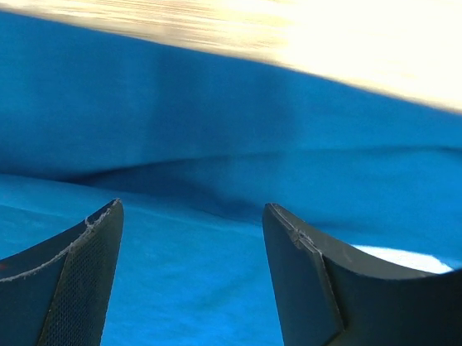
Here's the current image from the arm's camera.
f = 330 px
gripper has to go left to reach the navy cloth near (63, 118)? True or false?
true
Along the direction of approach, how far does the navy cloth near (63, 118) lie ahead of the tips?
approx. 4.5 cm
